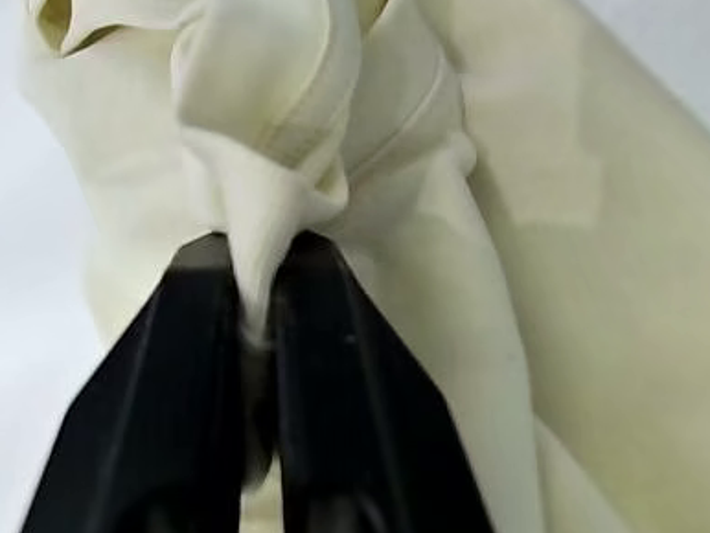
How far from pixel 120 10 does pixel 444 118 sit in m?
0.088

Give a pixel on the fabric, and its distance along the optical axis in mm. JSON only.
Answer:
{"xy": [265, 114], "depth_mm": 87}

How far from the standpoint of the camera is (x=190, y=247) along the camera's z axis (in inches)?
2.87

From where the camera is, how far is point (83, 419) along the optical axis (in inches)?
2.36

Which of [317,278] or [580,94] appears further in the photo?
[580,94]

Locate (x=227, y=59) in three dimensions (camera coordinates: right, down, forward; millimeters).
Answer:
(-20, -33, 85)

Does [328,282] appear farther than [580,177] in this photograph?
No

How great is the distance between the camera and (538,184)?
11.5cm

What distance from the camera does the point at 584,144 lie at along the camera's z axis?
114 millimetres

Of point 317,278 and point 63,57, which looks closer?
point 317,278

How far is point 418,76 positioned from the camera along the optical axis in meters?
0.124

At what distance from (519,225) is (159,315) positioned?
76mm

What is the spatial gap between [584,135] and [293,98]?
0.198 feet

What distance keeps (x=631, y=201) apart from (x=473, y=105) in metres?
0.038

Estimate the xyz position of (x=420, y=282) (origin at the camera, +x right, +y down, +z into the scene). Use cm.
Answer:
(1.2, 0.3, 11.1)

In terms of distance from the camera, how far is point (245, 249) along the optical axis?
0.228ft

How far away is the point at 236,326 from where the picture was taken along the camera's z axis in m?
0.065

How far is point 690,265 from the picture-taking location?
0.103 meters
